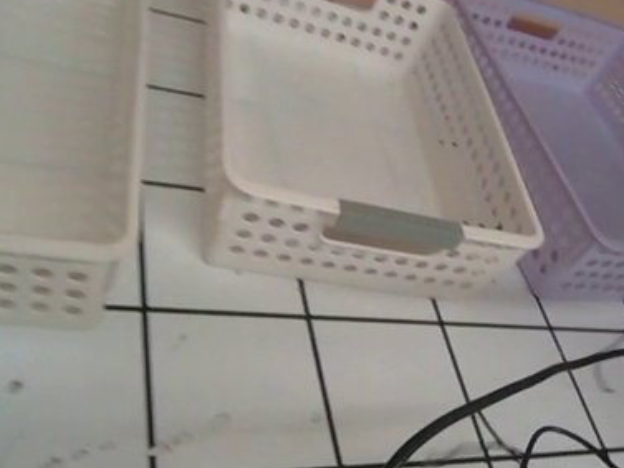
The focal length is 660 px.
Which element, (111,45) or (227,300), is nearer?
(227,300)

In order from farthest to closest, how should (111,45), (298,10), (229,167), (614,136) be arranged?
(614,136) > (298,10) > (111,45) > (229,167)

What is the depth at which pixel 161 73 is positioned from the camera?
515mm

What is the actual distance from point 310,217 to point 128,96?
0.131 m

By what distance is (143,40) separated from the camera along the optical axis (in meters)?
0.395

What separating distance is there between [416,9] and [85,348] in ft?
1.361

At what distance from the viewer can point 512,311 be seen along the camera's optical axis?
480mm

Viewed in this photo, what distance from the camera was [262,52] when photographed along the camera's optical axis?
57.6 cm

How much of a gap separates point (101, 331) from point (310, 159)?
219 mm

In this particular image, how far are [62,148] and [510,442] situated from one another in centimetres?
33.8

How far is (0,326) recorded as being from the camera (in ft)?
1.100

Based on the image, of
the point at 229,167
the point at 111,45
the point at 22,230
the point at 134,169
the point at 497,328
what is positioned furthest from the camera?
the point at 111,45

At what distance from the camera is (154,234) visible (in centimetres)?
41.0

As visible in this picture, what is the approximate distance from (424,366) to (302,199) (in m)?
0.143

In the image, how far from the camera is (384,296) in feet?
1.454

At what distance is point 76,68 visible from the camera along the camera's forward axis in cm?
47.9

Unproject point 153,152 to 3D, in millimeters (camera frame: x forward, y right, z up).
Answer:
(456, -106, 54)

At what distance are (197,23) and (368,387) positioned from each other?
1.151 ft

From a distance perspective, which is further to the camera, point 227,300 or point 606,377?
point 606,377

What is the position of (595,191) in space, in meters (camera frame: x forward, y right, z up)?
(0.635, 0.280, 0.042)

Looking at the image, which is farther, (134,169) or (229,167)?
(229,167)

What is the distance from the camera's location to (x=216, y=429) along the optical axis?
33.7cm

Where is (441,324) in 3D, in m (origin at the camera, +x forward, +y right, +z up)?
(0.445, 0.089, -0.063)
